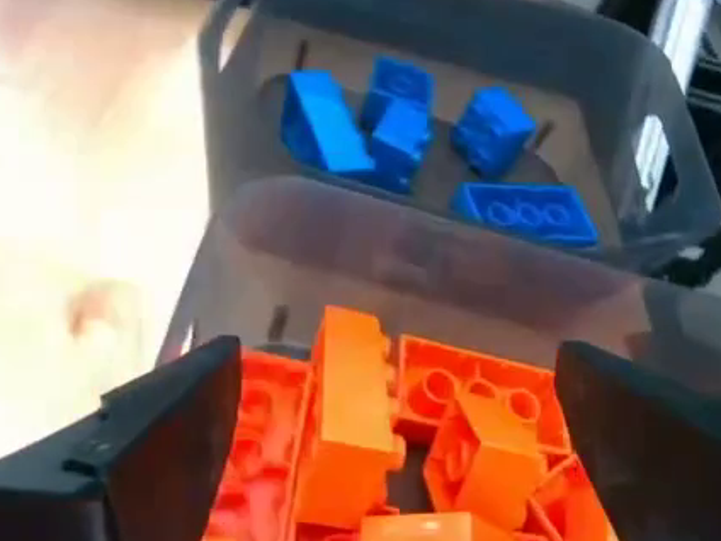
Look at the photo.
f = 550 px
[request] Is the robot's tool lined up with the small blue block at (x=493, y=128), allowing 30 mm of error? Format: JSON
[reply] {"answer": false}
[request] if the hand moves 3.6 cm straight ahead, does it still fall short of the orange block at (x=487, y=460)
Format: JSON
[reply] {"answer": false}
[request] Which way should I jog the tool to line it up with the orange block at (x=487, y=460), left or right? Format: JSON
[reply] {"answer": "right"}
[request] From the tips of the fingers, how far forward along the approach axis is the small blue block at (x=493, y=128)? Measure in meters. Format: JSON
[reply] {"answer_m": 0.19}
